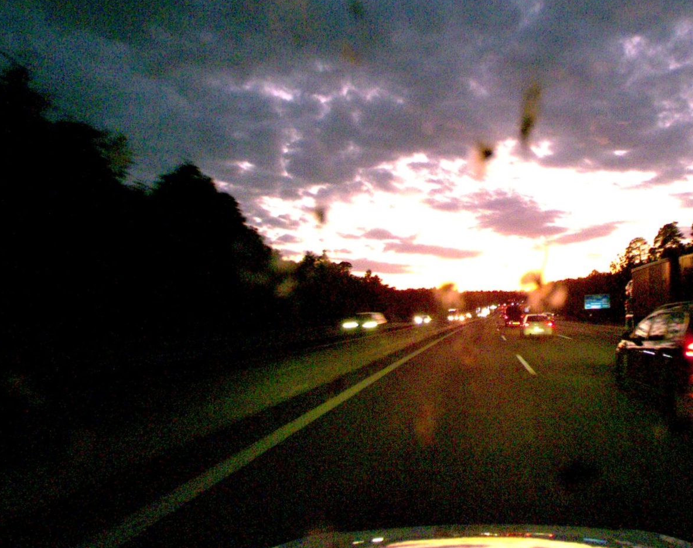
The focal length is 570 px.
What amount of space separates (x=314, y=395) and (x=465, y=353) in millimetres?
12199

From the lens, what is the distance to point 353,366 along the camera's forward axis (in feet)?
51.9

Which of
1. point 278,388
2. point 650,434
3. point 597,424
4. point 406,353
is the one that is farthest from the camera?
point 406,353

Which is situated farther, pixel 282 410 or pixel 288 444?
pixel 282 410

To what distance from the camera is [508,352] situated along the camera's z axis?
21.7 m

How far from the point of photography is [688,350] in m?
6.71

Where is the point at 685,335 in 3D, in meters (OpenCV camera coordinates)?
(4.57, 0.81, 6.98)

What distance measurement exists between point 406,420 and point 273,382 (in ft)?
10.4

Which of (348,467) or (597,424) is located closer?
(348,467)

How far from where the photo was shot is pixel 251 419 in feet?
29.4

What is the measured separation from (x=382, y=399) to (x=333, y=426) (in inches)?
97.9

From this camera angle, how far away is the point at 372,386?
12.4 meters

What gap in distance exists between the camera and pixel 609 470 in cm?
502

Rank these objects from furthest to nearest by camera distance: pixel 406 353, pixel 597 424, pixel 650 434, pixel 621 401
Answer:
pixel 406 353
pixel 621 401
pixel 597 424
pixel 650 434

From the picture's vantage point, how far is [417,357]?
20.4 metres

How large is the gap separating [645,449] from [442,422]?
2.89 m

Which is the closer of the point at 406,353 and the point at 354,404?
the point at 354,404

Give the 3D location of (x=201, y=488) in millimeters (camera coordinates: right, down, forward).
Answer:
(-1280, 1908, 5419)

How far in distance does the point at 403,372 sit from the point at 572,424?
8196mm

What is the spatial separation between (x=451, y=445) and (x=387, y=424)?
1709 millimetres

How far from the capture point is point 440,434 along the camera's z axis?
279 inches

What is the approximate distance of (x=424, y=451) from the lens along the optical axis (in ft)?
20.4

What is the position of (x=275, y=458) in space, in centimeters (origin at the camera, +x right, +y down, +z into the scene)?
(-76, 197, 636)
